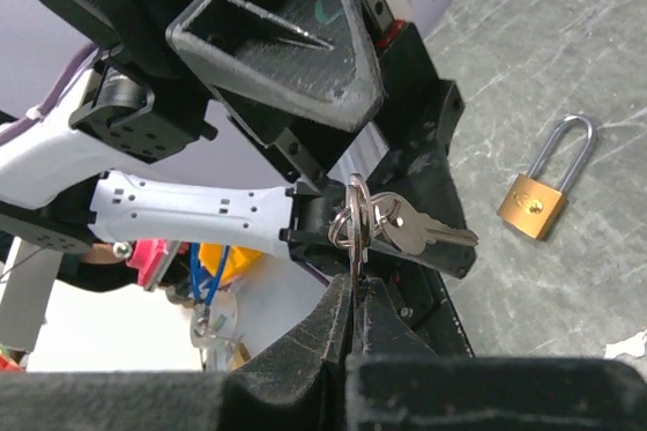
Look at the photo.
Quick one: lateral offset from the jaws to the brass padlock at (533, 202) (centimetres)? 14 centimetres right
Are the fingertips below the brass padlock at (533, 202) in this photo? yes
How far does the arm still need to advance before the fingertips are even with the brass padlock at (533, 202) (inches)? 9 inches
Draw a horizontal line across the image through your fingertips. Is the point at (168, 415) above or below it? below
